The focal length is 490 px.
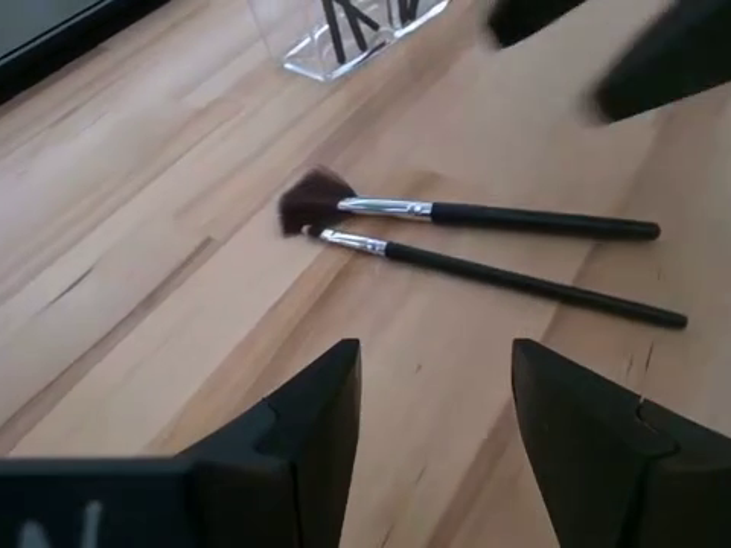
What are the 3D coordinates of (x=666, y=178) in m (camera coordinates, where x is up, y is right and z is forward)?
(0.039, 0.122, 0.192)

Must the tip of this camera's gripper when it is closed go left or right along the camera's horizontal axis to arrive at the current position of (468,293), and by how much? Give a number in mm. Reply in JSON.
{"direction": "right", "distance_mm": 21}

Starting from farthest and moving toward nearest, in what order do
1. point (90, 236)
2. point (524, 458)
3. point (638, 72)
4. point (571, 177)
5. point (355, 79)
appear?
point (355, 79)
point (90, 236)
point (571, 177)
point (524, 458)
point (638, 72)

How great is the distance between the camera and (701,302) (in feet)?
0.514

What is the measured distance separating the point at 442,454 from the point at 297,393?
0.269 feet

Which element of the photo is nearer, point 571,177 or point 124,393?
point 124,393

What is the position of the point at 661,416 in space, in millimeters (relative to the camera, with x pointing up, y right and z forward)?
(-20, 42, 67)

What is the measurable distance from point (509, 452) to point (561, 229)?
3.47 inches

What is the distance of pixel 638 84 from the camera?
0.112 meters

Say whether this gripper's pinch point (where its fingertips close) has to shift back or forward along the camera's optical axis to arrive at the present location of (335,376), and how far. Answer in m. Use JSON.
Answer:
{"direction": "back", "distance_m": 0.024}

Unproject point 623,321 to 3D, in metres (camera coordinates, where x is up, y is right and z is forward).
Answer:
(-0.016, 0.086, 0.158)

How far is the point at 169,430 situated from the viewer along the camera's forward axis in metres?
0.169

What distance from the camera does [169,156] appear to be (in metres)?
0.270

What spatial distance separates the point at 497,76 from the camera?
257mm

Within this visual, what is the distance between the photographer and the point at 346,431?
8.9 centimetres

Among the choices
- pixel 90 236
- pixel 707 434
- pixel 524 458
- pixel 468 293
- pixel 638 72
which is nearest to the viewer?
pixel 707 434

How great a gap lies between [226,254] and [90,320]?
6.0 cm

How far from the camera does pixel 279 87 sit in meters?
0.292

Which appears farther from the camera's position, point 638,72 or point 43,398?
point 43,398

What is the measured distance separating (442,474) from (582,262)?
0.091 metres

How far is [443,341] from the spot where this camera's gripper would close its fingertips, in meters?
0.060

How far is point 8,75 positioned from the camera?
1.145ft

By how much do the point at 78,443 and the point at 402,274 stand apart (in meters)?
0.128

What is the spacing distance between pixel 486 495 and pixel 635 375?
0.060 m

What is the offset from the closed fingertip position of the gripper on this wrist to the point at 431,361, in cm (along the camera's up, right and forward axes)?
(-0.9, 0.6, 5.6)

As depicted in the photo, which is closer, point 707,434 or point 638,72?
point 707,434

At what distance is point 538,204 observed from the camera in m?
0.197
